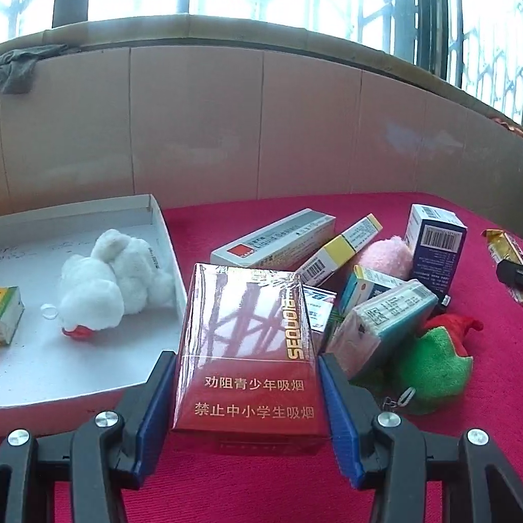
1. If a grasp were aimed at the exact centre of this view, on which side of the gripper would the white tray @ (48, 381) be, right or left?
Left.
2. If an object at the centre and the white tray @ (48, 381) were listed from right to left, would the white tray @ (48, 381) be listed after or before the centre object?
After.
